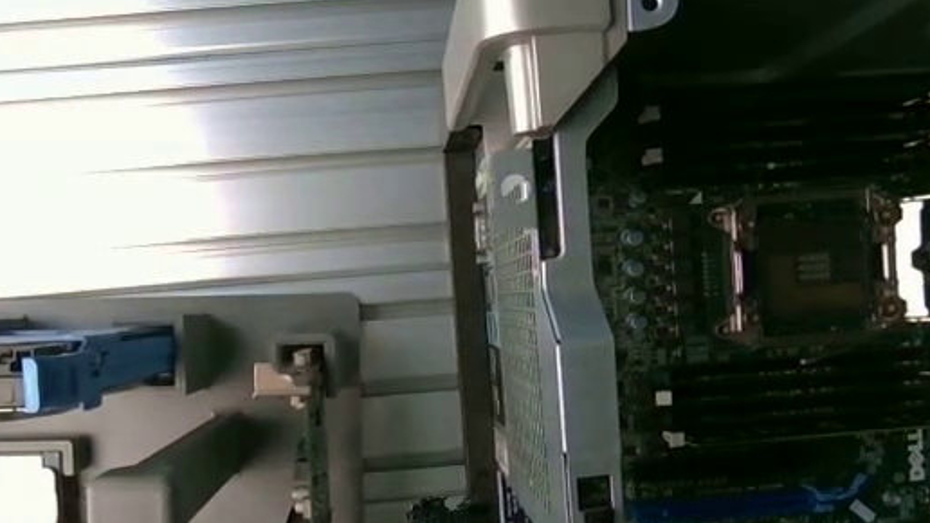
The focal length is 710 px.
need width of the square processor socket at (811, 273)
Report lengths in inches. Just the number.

3.3

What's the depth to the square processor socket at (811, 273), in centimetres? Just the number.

35.2

